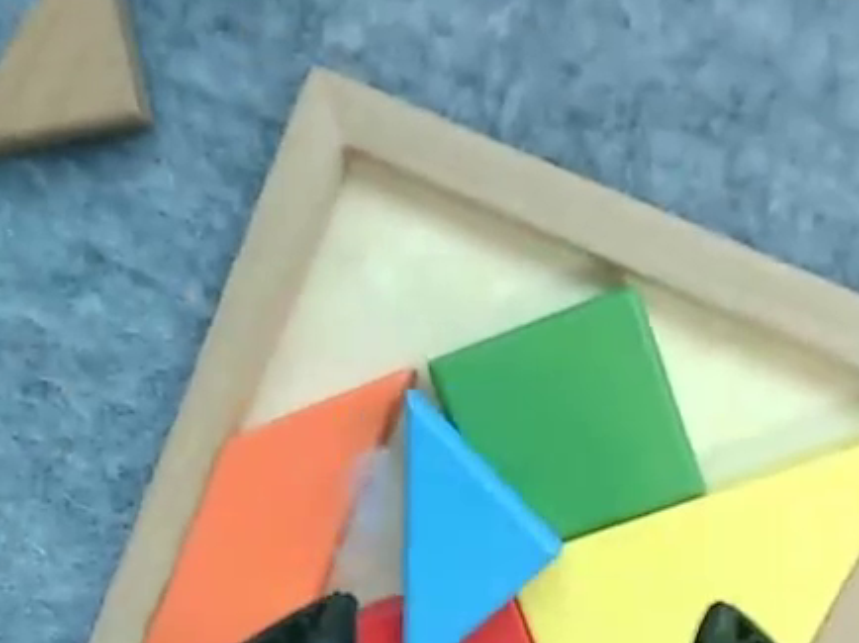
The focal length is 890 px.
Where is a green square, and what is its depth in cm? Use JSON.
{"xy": [569, 416], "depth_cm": 14.3}
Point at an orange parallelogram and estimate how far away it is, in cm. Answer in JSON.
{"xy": [274, 523], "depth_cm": 15.3}
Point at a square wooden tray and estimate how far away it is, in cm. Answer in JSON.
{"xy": [222, 357], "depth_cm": 15.2}
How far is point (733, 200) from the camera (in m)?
0.145
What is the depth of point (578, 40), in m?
0.145
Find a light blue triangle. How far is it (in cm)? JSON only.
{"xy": [460, 539], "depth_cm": 13.9}
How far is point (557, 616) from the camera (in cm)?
14.7
